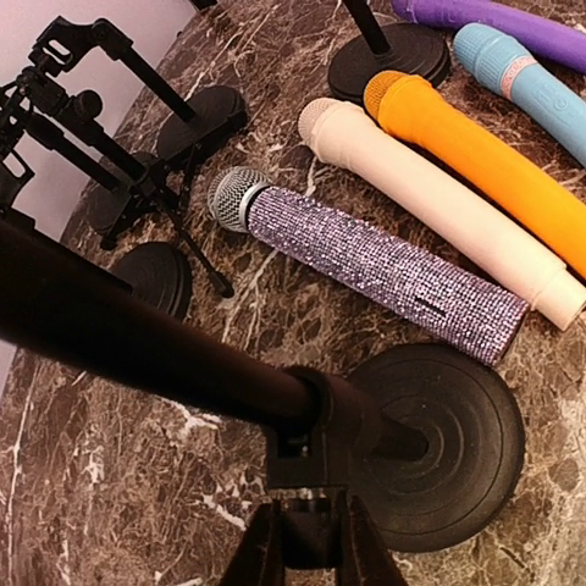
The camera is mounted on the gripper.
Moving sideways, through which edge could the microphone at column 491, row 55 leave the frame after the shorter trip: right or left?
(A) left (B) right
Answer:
B
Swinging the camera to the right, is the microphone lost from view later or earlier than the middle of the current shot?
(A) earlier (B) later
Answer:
B
